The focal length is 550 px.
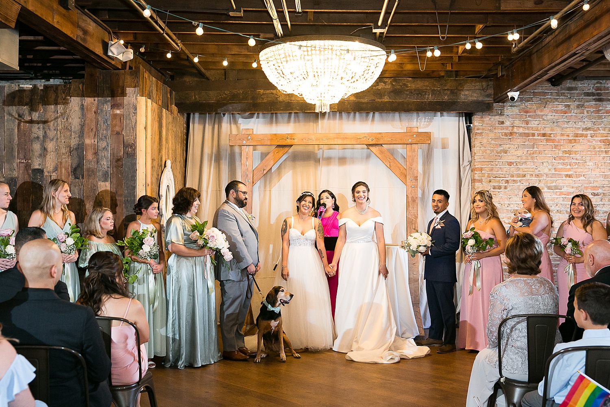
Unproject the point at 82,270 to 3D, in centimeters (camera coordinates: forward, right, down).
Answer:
(573, -231, 70)

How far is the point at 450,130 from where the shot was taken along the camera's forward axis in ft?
26.2

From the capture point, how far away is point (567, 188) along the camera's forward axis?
7.64m

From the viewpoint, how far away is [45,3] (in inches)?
171

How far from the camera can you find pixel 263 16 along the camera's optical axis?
5328 mm

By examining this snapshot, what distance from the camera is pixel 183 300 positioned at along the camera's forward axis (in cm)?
531

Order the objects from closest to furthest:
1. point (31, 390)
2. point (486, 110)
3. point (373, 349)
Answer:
point (31, 390) → point (373, 349) → point (486, 110)

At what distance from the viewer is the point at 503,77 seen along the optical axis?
23.7ft

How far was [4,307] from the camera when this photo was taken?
2420 mm

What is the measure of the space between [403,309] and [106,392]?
14.4ft

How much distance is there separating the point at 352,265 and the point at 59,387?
4013mm

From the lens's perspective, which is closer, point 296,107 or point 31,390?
point 31,390

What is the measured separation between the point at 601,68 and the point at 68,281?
6.69m

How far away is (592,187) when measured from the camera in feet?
25.1

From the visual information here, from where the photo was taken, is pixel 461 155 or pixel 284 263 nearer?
pixel 284 263

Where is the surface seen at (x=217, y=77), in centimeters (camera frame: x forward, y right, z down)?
(777, -123, -177)

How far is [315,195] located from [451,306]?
2.72 m

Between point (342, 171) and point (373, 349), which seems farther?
point (342, 171)

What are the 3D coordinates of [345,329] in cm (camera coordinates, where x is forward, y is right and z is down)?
(604, 45, 138)

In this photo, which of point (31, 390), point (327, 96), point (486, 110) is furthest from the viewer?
point (486, 110)

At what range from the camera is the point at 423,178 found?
7953mm

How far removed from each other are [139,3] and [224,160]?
11.7ft

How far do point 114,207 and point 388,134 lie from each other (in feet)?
11.8
